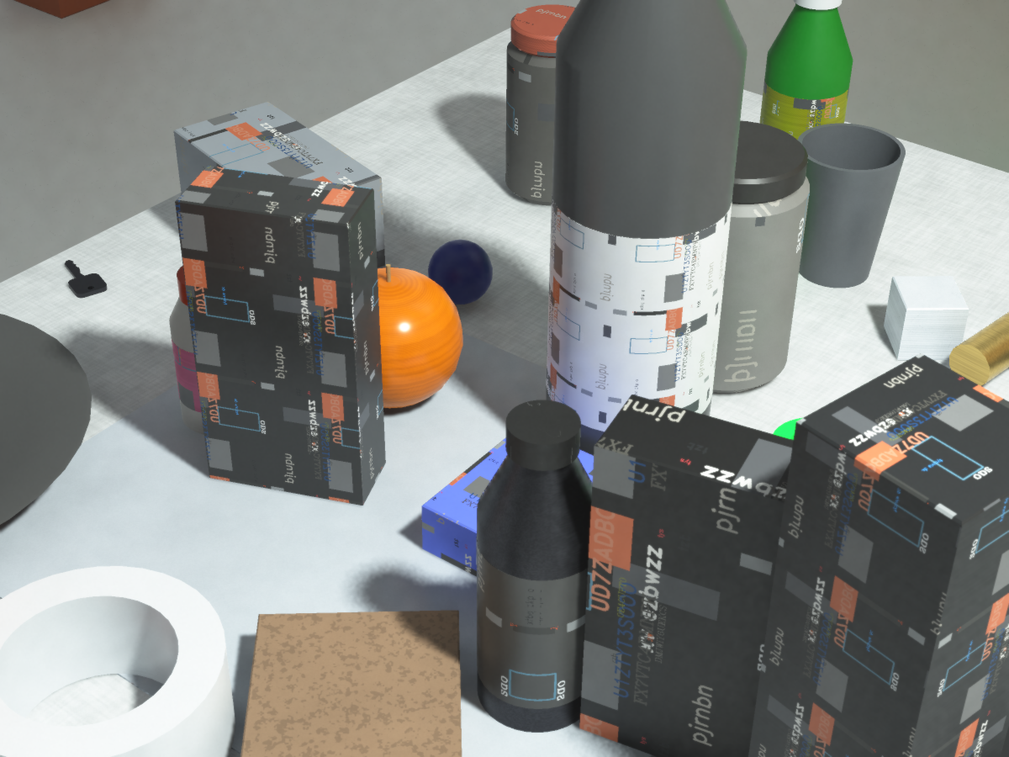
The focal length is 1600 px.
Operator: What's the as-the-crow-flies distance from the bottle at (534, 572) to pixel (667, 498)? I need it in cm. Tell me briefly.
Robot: Pixel (667, 498) lies at a distance from the bottle at (534, 572) of about 7.1 centimeters.
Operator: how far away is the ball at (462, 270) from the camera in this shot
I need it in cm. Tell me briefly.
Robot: The depth of the ball at (462, 270) is 96.1 centimeters.
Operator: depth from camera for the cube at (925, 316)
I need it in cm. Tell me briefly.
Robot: The cube at (925, 316) lies at roughly 92.4 centimeters from the camera.
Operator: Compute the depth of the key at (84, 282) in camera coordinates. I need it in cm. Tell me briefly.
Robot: The camera sees the key at (84, 282) at a depth of 100.0 centimeters.
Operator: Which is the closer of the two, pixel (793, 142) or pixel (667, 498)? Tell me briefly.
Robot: Between pixel (667, 498) and pixel (793, 142), the nearer to the camera turns out to be pixel (667, 498).
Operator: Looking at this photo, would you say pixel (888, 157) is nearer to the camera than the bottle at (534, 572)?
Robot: no
